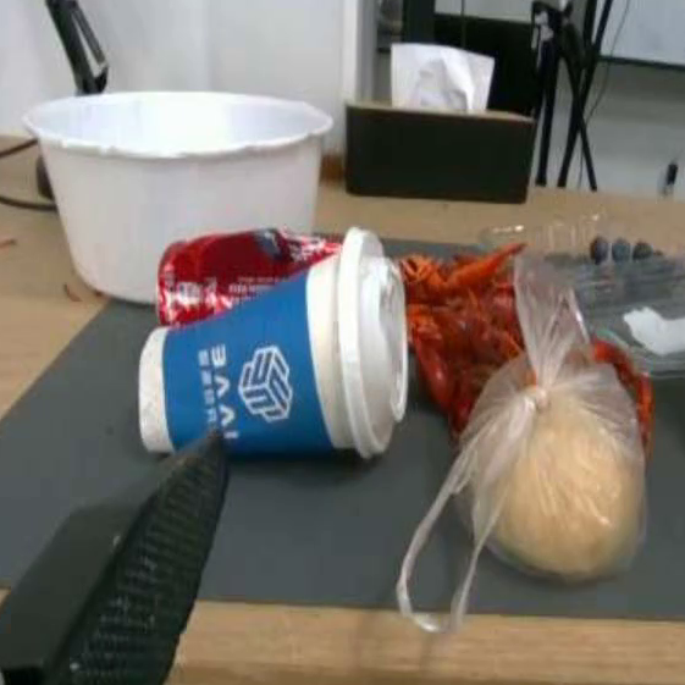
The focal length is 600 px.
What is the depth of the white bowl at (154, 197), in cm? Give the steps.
True size ≈ 18.1 cm
Edges: (55, 197), (315, 197)
Size in pixels = 315 - 55 = 260 px
Distance from the camera = focal length × true size / size in pixels = 600 × 18.1 / 260 = 41.8 cm
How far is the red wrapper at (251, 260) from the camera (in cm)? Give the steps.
True size ≈ 9.9 cm
Edges: (158, 291), (321, 237)
Size in pixels = √((321 - 158)² + (291 - 237)²) = 172 px
Distance from the camera = focal length × true size / size in pixels = 600 × 9.9 / 172 = 34.5 cm
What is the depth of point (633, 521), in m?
0.263
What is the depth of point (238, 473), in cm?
30.2
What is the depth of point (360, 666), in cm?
22.4
